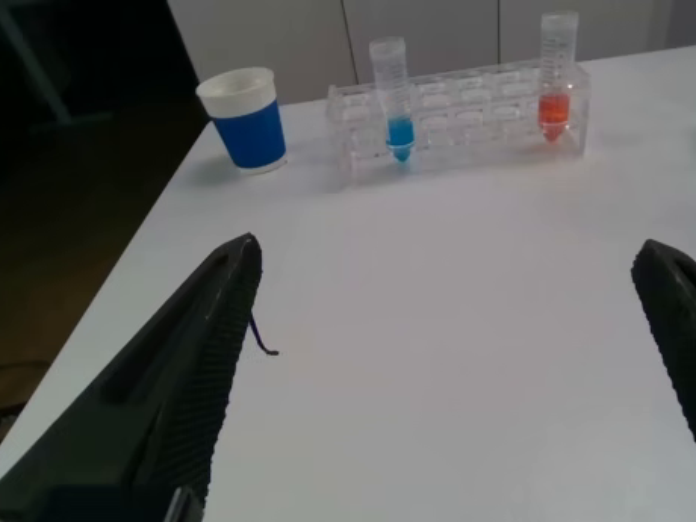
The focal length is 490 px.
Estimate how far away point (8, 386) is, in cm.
142.3
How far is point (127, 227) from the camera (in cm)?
201.4
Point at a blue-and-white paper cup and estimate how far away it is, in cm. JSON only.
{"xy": [236, 96], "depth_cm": 46.3}
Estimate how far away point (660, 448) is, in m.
0.247
